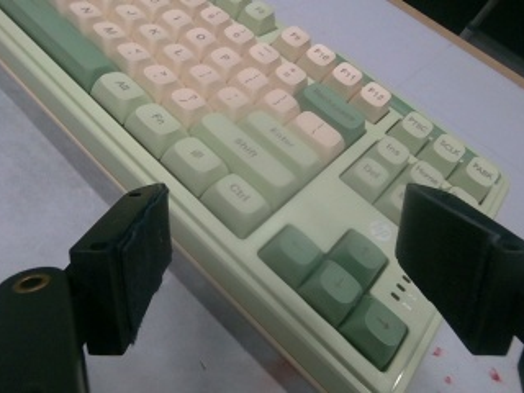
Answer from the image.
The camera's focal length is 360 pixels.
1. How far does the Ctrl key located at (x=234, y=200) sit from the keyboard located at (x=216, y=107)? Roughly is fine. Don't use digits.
five centimetres
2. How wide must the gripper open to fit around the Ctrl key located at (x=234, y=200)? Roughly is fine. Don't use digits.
two centimetres
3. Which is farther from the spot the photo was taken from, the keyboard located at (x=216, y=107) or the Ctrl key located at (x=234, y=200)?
the keyboard
